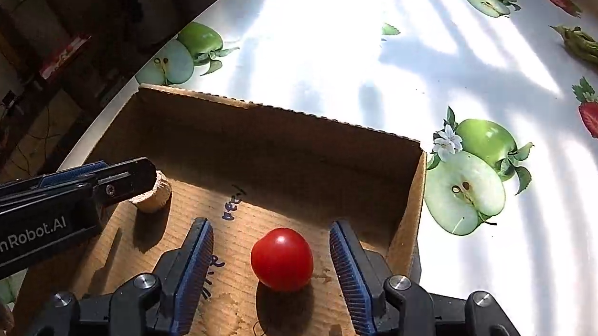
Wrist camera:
> Do you know how wide the red tomato at (x=280, y=257) is in centimetres?
approx. 2.9 cm
> Depth reading at the red tomato at (x=280, y=257) in centimetres?
approx. 12.4 cm
